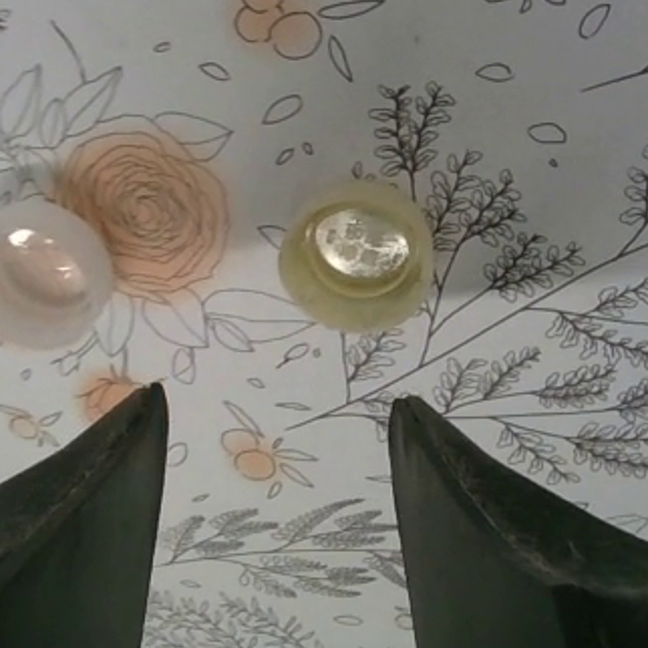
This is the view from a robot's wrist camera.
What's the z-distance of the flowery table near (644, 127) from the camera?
Estimated at 142 mm.

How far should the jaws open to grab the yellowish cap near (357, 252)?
Around 31 mm across.

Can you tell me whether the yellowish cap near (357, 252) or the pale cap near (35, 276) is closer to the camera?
The yellowish cap, it seems.

